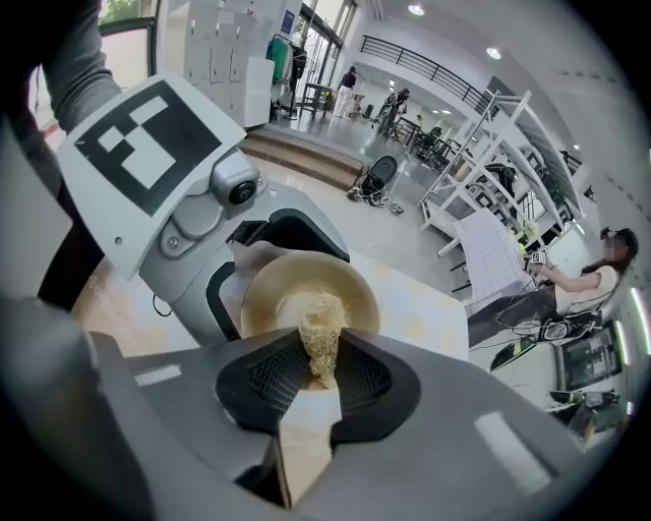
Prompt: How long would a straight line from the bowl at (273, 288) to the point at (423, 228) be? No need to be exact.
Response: Roughly 209cm

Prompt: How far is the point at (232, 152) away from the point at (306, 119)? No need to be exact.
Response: Roughly 368cm

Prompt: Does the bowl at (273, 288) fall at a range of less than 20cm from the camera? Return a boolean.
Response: True

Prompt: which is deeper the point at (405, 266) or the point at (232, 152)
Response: The point at (405, 266)

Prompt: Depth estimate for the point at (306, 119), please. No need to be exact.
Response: Roughly 256cm

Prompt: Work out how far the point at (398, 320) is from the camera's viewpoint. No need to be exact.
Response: Roughly 19cm

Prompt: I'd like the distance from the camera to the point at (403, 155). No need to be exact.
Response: Roughly 265cm

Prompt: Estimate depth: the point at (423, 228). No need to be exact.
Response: Roughly 173cm

